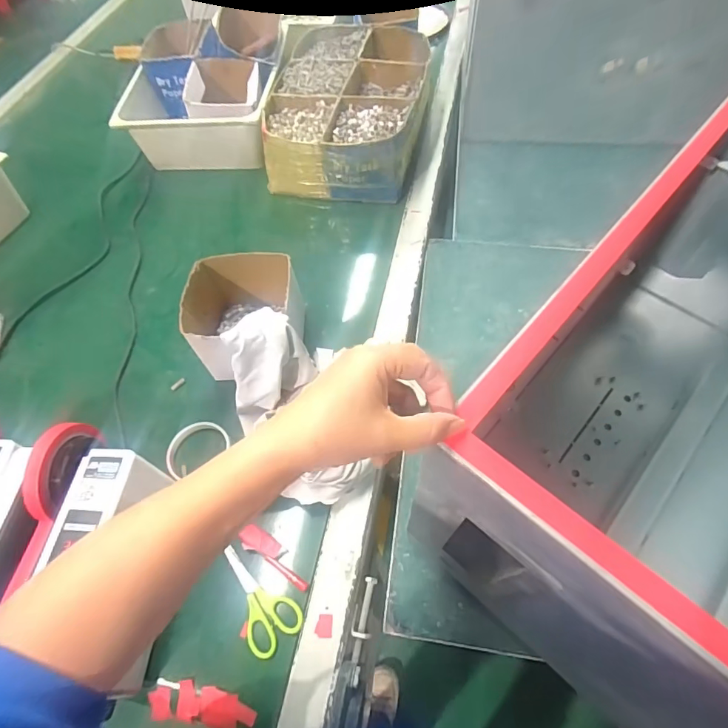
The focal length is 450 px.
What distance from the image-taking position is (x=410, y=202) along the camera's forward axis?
0.818m

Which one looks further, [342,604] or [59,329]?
[59,329]

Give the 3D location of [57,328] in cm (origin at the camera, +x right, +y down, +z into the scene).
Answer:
(-50.4, -5.8, 73.3)

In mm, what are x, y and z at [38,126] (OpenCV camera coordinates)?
(-759, -555, 1043)

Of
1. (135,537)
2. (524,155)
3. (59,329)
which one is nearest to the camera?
(135,537)

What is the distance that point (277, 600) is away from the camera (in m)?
0.497

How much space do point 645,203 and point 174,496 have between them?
39.4 cm

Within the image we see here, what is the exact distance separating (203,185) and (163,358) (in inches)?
15.83

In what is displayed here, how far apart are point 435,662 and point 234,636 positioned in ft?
2.532

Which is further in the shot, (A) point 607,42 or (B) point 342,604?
(A) point 607,42

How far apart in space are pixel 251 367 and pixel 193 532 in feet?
1.144

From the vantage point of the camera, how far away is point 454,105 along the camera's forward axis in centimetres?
95.8

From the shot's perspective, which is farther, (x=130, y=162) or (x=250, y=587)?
(x=130, y=162)

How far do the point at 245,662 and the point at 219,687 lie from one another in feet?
0.108

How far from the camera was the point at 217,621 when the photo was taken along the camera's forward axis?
19.30 inches

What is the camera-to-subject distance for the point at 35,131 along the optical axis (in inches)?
40.52

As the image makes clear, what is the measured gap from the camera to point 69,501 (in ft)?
1.394

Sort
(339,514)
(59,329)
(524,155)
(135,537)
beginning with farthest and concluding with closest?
(524,155)
(59,329)
(339,514)
(135,537)

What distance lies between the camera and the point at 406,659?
41.78 inches

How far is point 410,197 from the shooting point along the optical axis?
2.708ft

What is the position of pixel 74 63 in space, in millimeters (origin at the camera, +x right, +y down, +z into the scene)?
(-761, -788, 1173)

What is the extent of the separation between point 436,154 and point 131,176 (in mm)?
623

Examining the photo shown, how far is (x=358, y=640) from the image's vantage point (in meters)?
0.483
